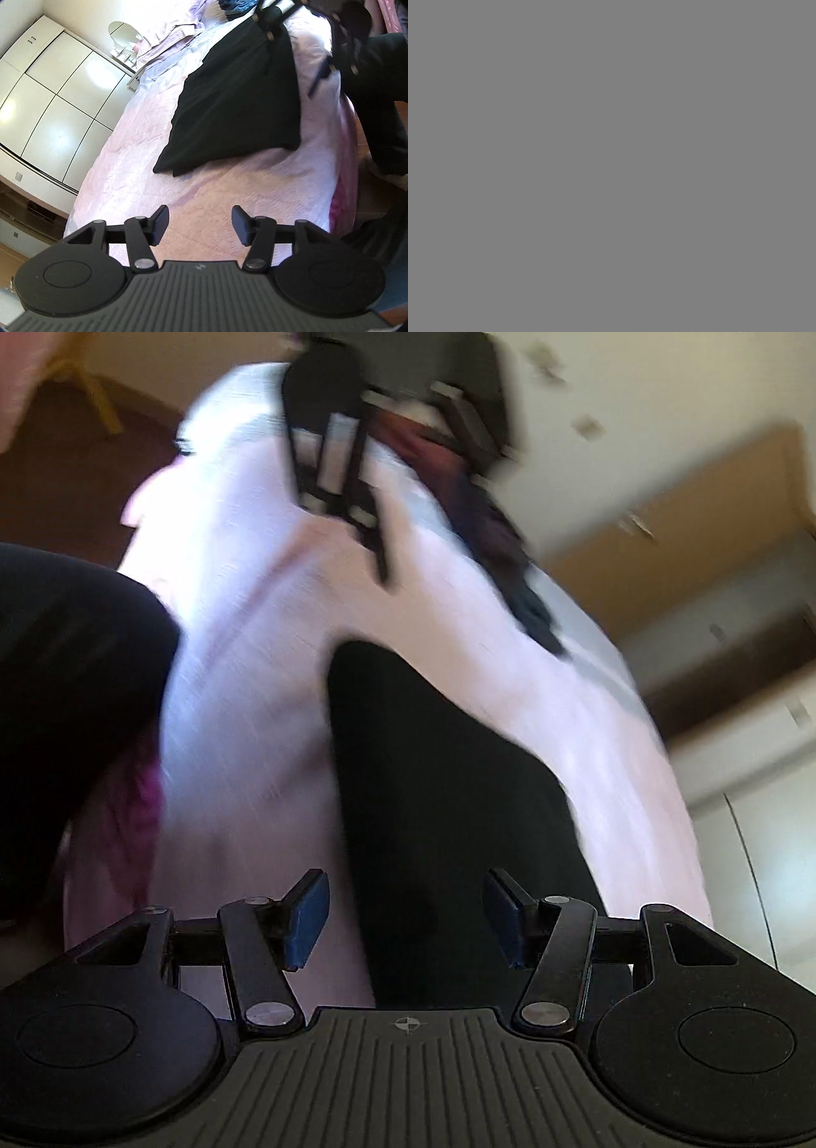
Relative to the camera, the white wardrobe @ 56,96 sits at a depth of 1.65 meters.
The estimated depth of the point at 60,193 from the camera is 1.66 meters.
From where the picture was taken, the point at 48,238 is about 1.71 meters away.
The point at 190,28 lies at roughly 0.87 meters from the camera.
From the viewpoint of this photo, the point at 59,93 is 1.68 meters away.
Measured from the camera, the point at 159,45 is 1.09 meters away.
The distance of the white wardrobe @ 56,96 from the point at 48,238 is about 1.78 meters.
